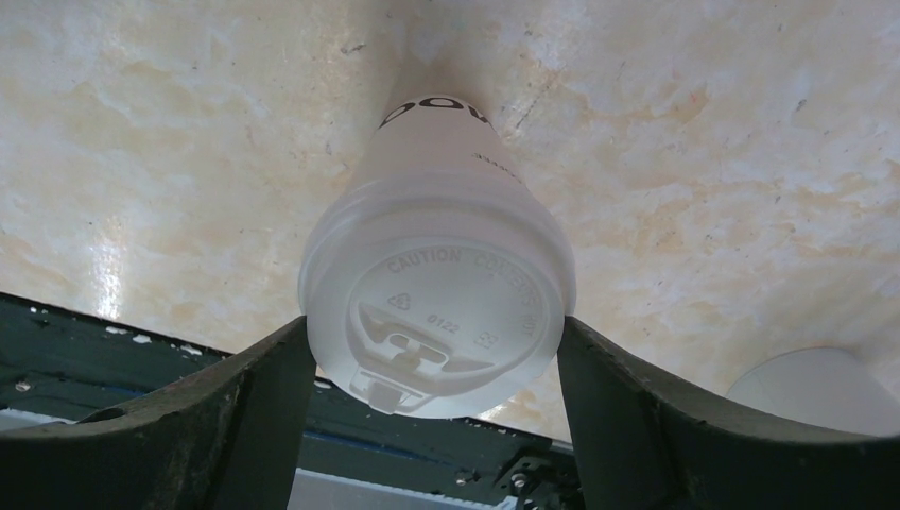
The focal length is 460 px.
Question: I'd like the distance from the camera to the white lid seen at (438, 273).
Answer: 12.5cm

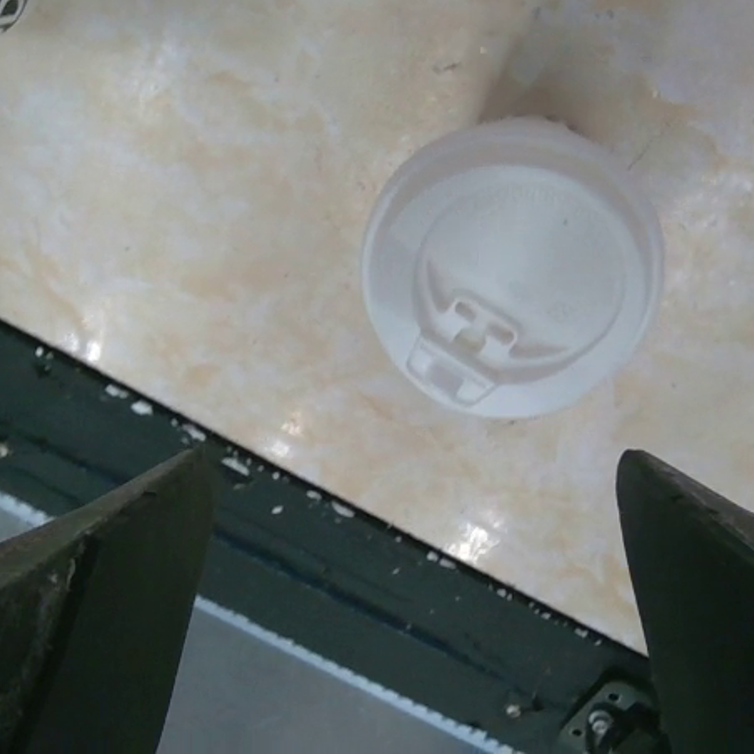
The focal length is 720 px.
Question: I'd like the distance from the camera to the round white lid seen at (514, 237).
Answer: 19.8cm

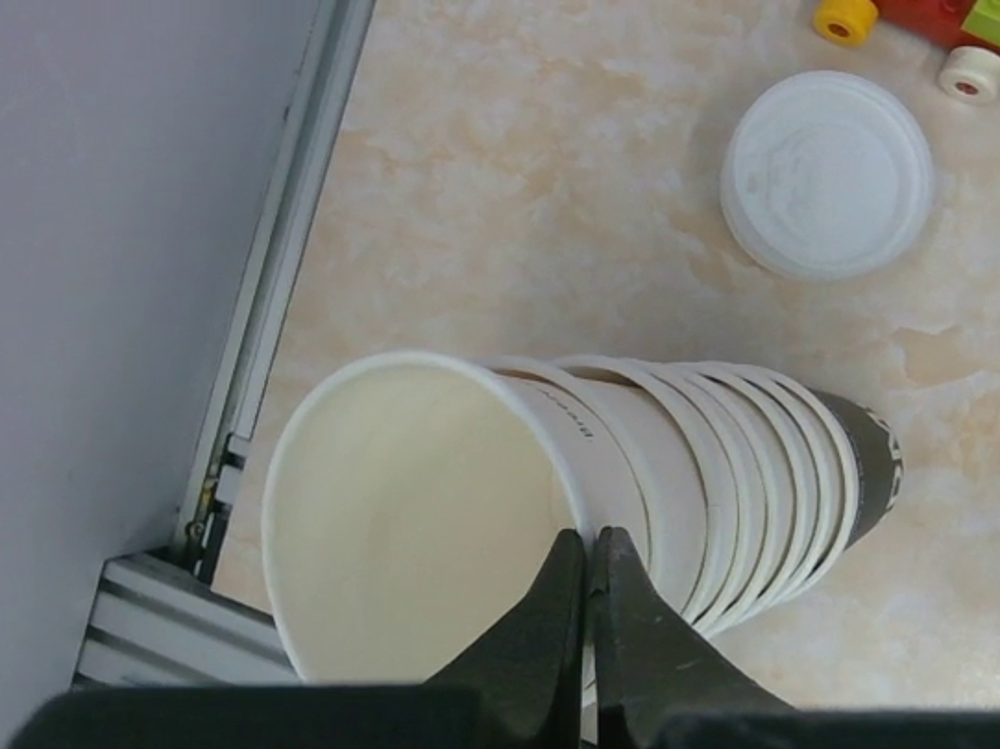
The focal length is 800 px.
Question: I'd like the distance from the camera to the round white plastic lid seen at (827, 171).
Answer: 35.7cm

